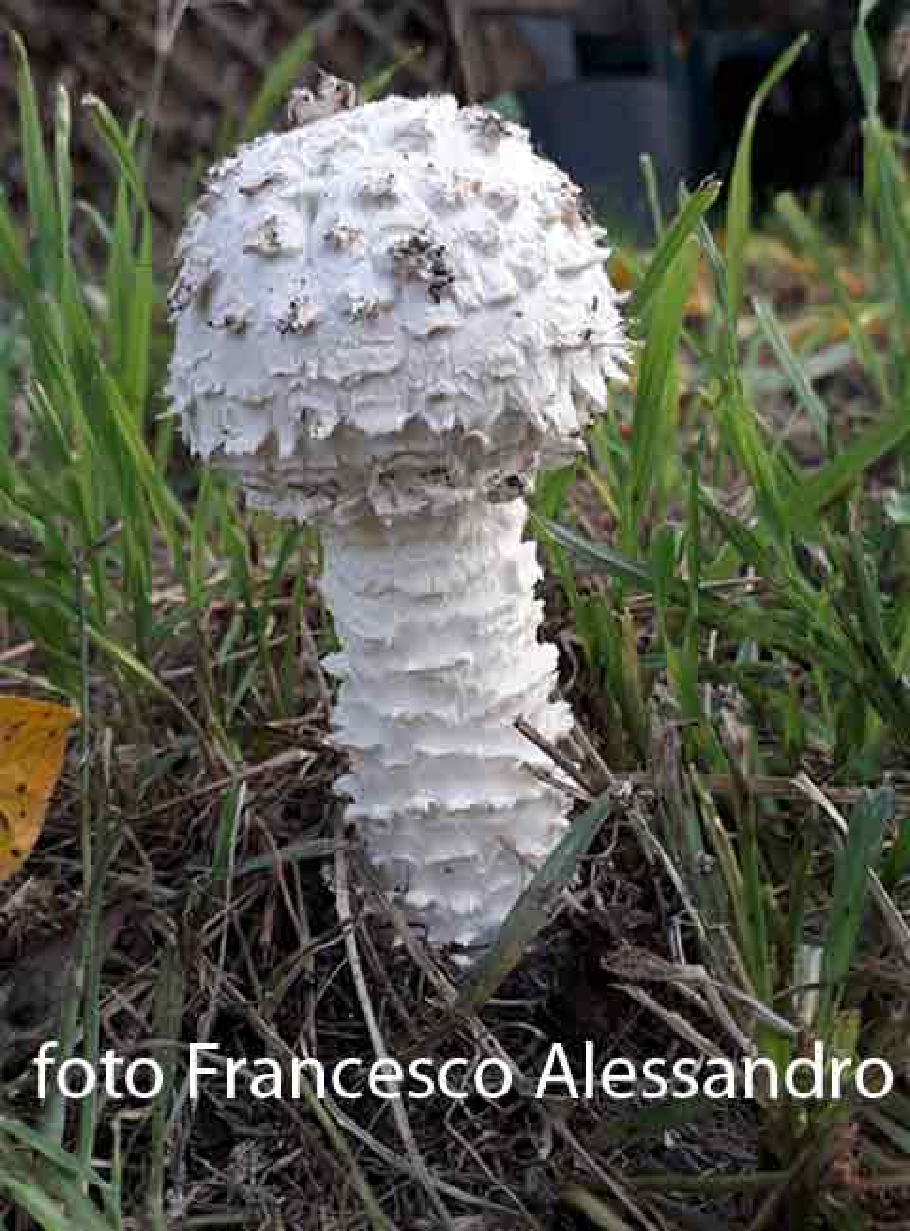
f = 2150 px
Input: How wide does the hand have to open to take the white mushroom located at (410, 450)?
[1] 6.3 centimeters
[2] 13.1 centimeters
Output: [1]
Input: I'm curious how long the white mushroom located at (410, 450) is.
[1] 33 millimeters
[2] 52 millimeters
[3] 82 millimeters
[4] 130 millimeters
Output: [4]
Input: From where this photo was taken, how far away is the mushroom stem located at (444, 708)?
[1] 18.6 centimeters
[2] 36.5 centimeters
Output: [2]
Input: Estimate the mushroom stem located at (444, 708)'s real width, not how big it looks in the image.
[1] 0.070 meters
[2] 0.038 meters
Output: [2]
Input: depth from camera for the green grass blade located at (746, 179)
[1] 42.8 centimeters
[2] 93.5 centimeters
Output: [1]
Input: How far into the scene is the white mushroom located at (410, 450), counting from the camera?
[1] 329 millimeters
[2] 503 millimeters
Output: [1]
